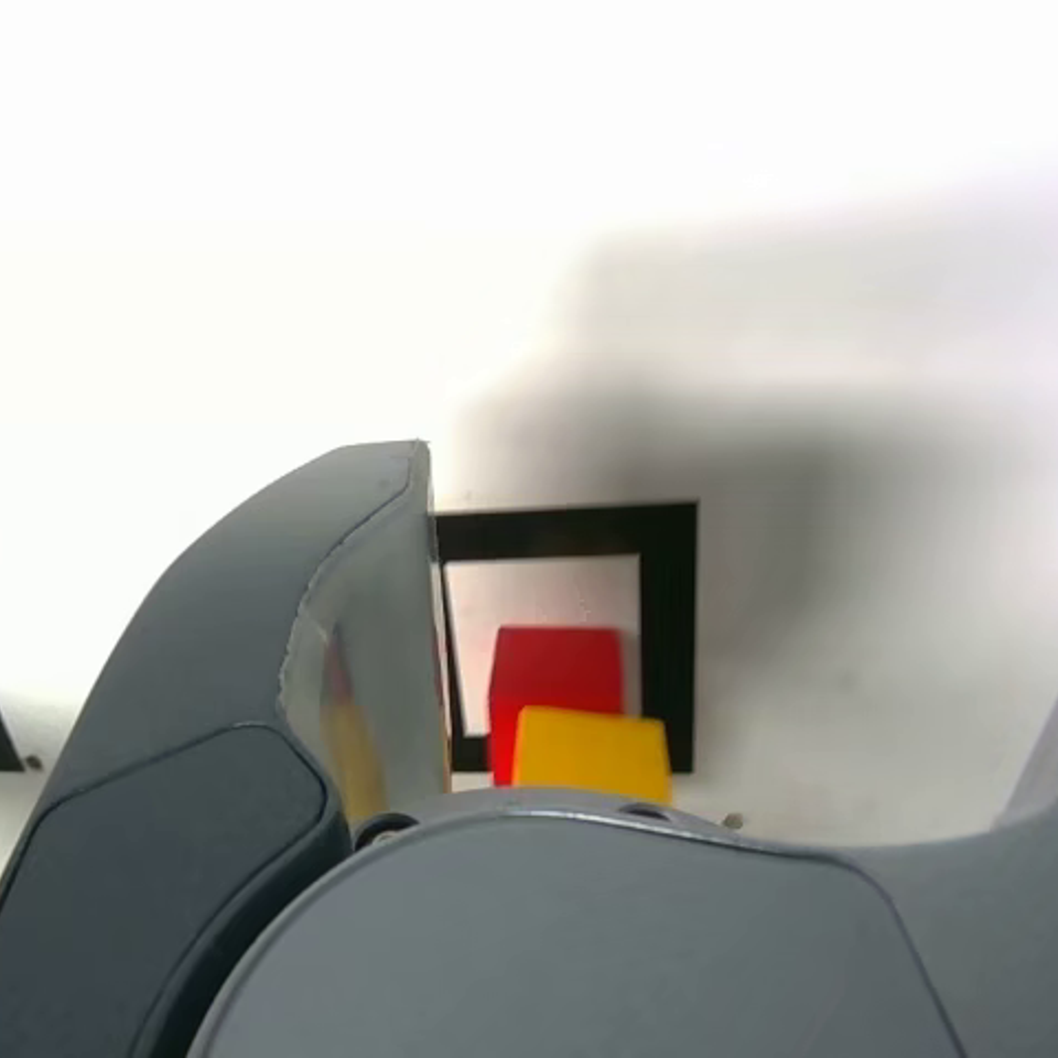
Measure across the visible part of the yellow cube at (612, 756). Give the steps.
True size: about 4.2 cm
Opposite edges: (515, 745), (669, 763)
Size in pixels = sqrt((669 - 515)^2 + (763 - 745)^2) = 155 px
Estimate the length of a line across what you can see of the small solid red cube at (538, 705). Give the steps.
True size: about 3.8 cm
Opposite edges: (490, 705), (620, 705)
Size in pixels = 620 - 490 = 130 px
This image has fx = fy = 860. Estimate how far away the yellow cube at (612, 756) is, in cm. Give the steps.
Depth = focal length * true size / size in pixels = 860 * 4.2 / 155 = 23.3 cm
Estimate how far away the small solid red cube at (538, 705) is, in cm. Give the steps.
Depth = focal length * true size / size in pixels = 860 * 3.8 / 130 = 25.1 cm
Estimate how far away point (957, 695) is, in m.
0.274
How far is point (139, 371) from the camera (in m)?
0.269
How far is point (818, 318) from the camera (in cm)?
23.1
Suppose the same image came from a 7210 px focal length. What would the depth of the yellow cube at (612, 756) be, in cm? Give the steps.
Depth = focal length * true size / size in pixels = 7210 * 4.2 / 155 = 195.4 cm
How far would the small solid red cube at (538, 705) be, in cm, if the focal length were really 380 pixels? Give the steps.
Depth = focal length * true size / size in pixels = 380 * 3.8 / 130 = 11.1 cm
